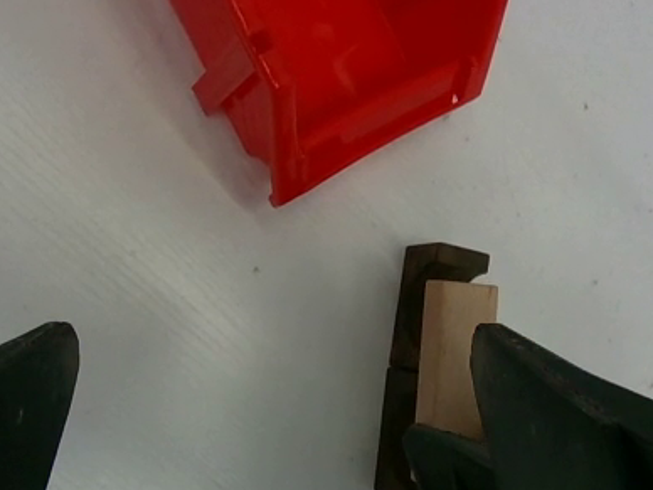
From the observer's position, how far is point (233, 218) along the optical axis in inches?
11.56

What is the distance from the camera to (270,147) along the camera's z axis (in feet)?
0.831

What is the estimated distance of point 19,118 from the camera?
25.9 cm

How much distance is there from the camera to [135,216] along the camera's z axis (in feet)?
0.904

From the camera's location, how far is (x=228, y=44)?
238mm

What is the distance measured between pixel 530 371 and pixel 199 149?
20.8cm

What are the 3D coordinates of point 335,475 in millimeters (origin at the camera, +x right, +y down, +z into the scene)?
(4, 108, 306)

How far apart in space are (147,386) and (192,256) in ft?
0.191

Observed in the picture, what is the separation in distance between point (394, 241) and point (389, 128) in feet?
0.195

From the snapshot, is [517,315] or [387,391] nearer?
[387,391]

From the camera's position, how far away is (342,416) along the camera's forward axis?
309 mm

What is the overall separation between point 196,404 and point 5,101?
0.147 m

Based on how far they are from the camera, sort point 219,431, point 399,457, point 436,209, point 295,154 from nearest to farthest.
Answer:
point 295,154, point 219,431, point 399,457, point 436,209

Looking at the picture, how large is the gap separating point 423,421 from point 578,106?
211mm

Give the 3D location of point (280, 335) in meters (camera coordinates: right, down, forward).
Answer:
(-0.021, 0.042, 0.299)

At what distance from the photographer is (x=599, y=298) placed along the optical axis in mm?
383

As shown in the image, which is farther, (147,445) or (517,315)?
(517,315)

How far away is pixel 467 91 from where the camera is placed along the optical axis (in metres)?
0.311

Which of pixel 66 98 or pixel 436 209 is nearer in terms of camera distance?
pixel 66 98

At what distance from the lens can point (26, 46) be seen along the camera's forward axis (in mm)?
263

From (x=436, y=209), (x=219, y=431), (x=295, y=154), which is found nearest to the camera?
(x=295, y=154)

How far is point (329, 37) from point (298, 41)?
1.6cm

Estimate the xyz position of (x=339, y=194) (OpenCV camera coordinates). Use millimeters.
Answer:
(6, -24, 317)
